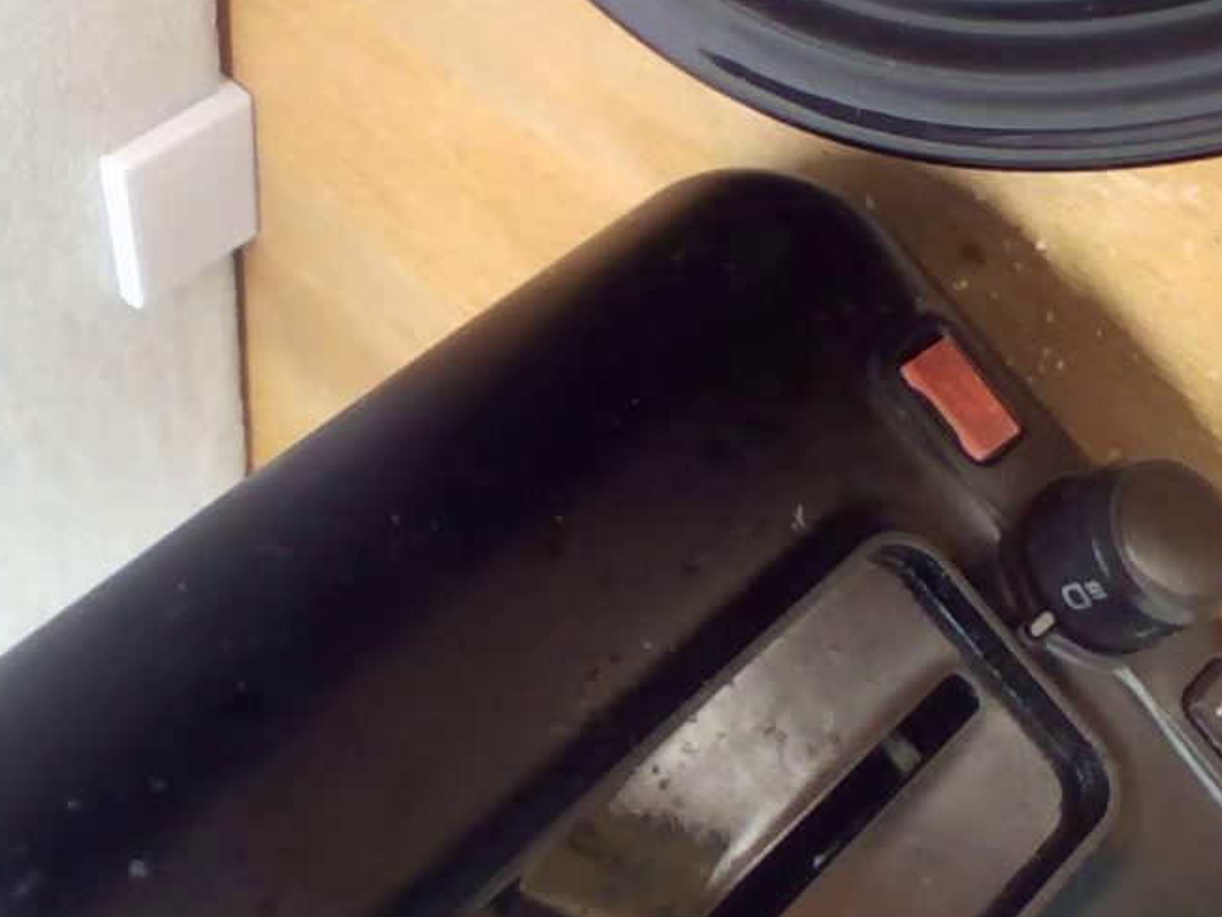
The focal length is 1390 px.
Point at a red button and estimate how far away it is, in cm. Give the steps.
Position in the image: (946, 375)
Edges: (922, 352), (1002, 447)
Apparent span = √((1002 - 922)² + (447 - 352)²) = 124 px
Real span ≈ 2.0 cm
Depth = focal length · real span / apparent span = 1390 · 2.0 / 124 = 22.4 cm
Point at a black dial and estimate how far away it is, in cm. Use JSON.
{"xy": [1130, 526], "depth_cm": 20.6}
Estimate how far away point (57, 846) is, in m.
0.179
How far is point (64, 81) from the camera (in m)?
0.365
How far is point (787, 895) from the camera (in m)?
0.196
